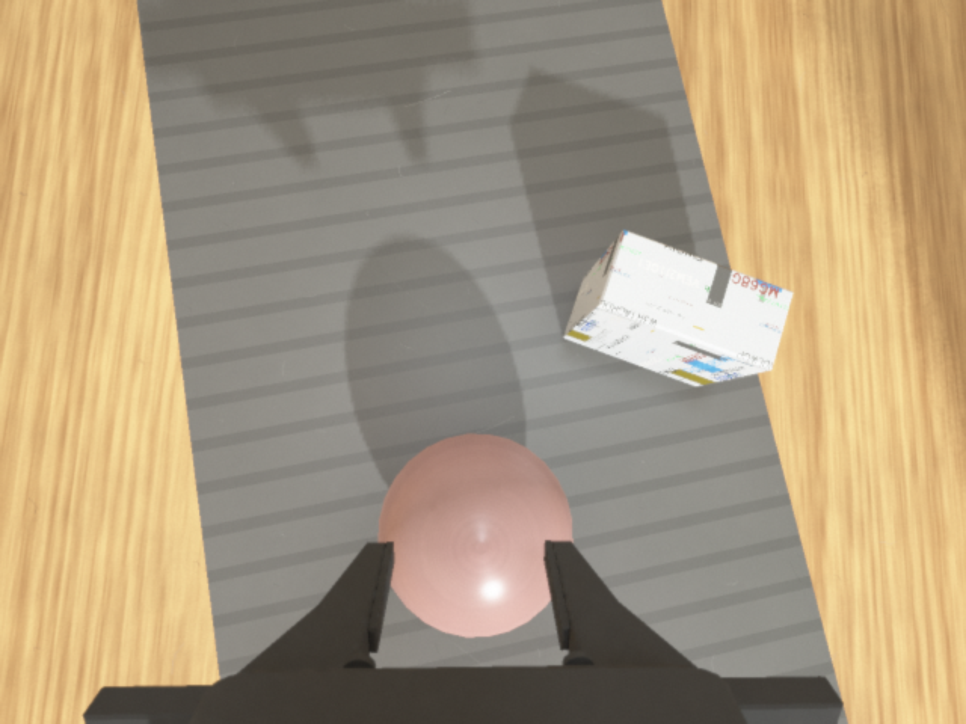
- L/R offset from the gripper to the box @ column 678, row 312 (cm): 7 right
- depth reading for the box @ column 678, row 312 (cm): 18
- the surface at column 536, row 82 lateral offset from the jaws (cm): 3 right
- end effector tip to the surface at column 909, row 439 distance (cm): 22
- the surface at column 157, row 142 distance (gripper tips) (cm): 22
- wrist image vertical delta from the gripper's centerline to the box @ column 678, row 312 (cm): 4 up
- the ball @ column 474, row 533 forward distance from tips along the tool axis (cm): 2
